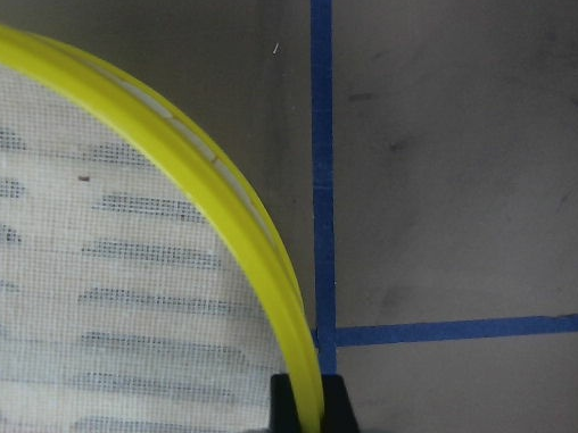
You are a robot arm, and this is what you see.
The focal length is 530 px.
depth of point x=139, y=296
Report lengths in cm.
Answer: Approximately 16.4 centimetres
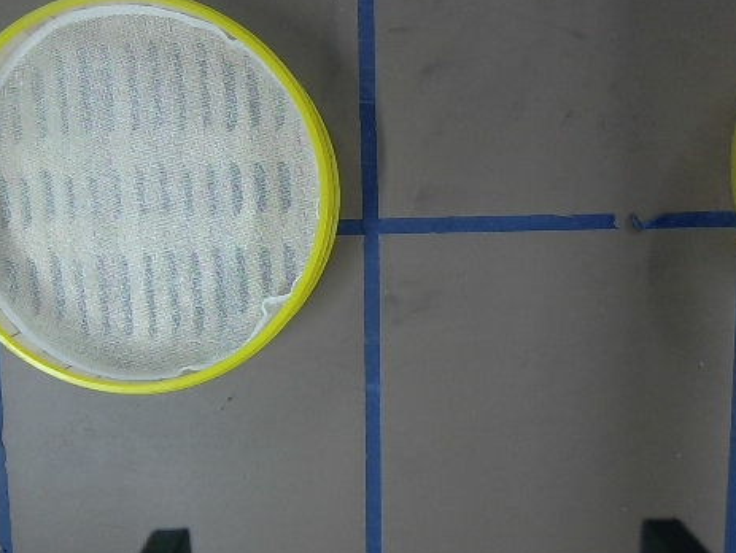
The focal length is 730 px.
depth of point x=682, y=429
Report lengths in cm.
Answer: Approximately 48.2 centimetres
